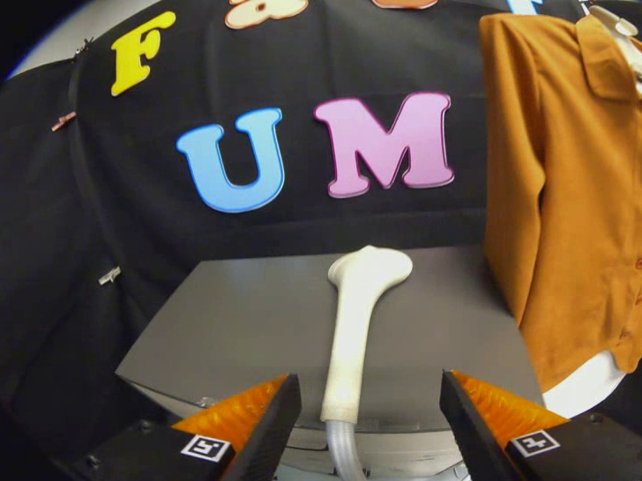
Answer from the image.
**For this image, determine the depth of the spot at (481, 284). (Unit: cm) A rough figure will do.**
35 cm.

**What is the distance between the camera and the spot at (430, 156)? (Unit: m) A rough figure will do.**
0.73 m.

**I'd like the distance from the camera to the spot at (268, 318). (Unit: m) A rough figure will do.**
0.38 m.

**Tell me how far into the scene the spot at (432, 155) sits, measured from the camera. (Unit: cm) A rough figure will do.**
73 cm.

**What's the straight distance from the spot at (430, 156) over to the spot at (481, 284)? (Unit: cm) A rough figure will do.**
52 cm.

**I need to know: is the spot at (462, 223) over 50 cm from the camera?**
Yes.

